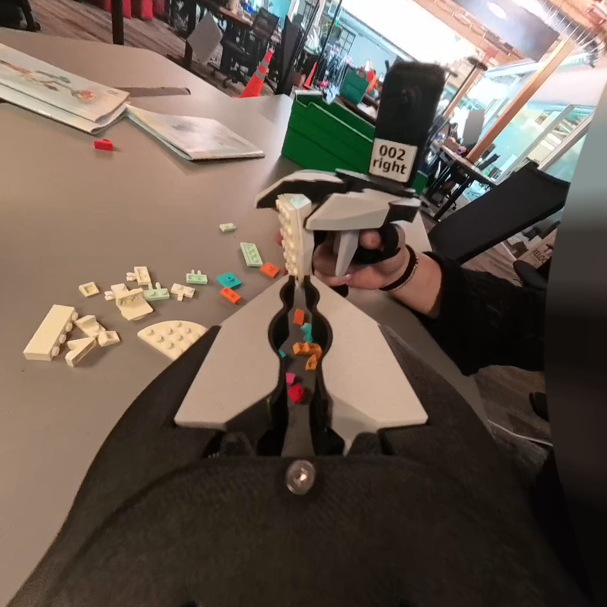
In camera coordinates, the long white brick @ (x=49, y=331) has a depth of 14.0cm.
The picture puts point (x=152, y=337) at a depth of 16.8cm.
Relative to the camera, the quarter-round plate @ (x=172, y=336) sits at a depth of 17.4cm.
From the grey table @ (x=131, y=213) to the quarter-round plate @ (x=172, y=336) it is 14.0cm.
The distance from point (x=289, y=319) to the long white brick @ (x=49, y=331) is 15.8cm.
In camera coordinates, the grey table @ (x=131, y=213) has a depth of 23.5cm.
